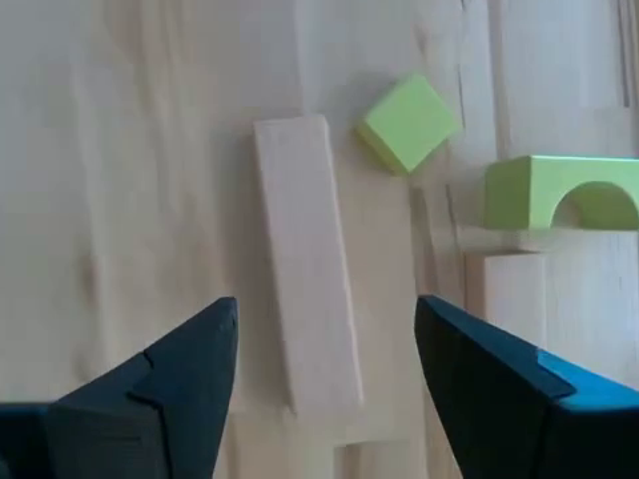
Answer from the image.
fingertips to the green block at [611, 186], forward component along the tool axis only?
7 centimeters
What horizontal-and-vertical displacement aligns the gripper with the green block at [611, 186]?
right: 12 centimeters; up: 2 centimeters
